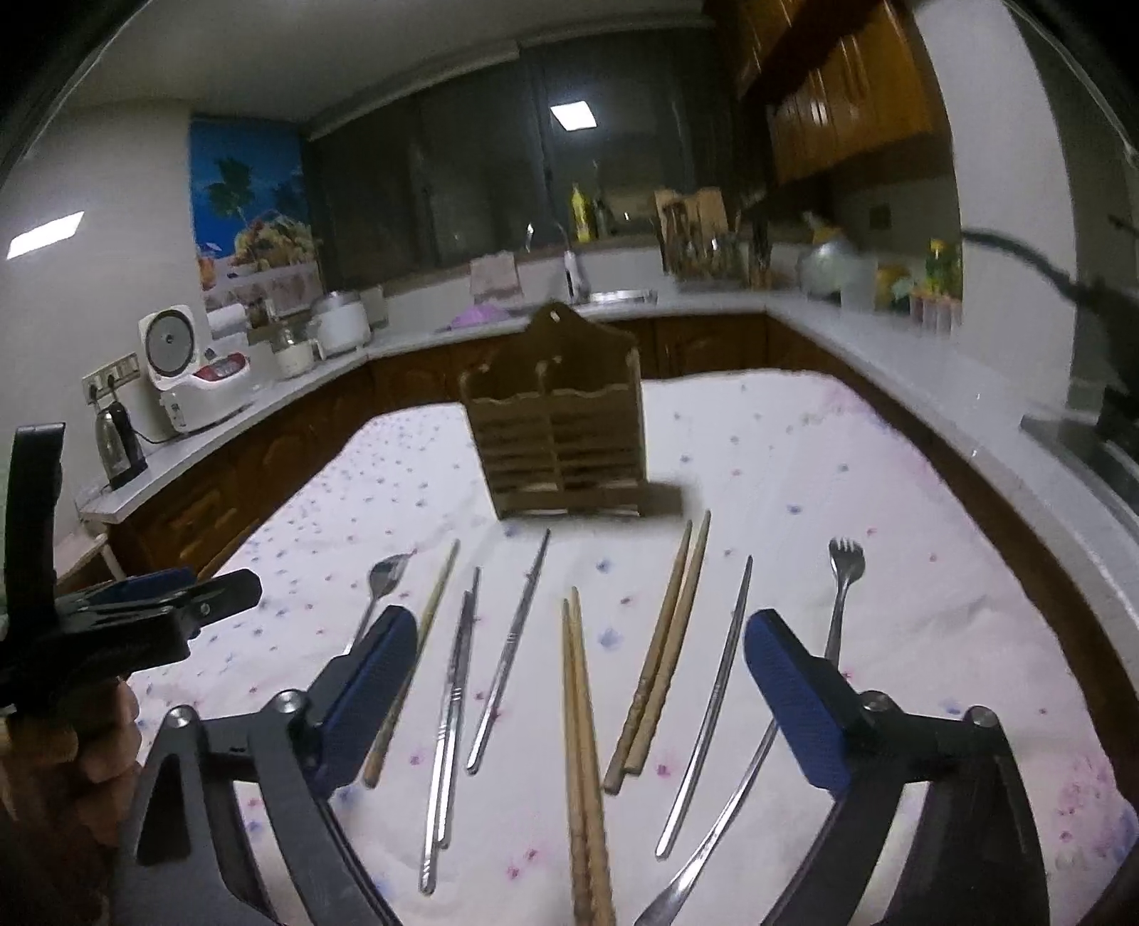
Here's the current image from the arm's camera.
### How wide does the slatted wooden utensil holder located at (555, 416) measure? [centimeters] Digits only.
14.5

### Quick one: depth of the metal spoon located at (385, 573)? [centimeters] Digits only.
34.7

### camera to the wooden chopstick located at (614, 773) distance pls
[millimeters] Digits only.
182

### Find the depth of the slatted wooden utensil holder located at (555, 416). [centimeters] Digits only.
35.1

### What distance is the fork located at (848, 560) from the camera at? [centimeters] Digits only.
27.7

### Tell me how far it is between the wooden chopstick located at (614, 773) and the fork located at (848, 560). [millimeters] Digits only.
222

